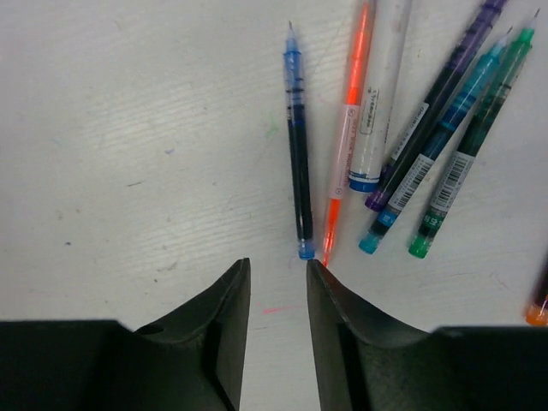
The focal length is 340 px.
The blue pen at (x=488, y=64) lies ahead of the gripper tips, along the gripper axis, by 0.064 m.
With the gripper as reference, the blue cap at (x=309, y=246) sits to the right.
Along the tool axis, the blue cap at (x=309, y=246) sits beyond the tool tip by 0.026 m.
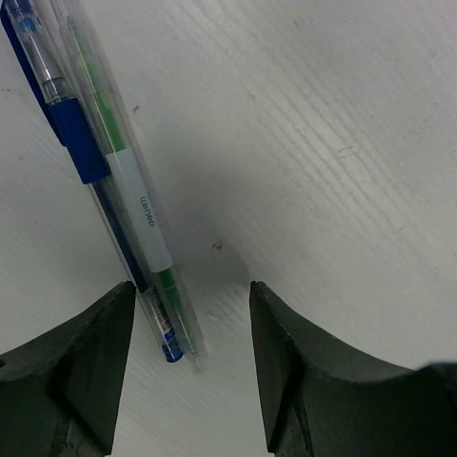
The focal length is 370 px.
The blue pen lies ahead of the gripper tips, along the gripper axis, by 0.052 m.
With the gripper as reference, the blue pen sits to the left.
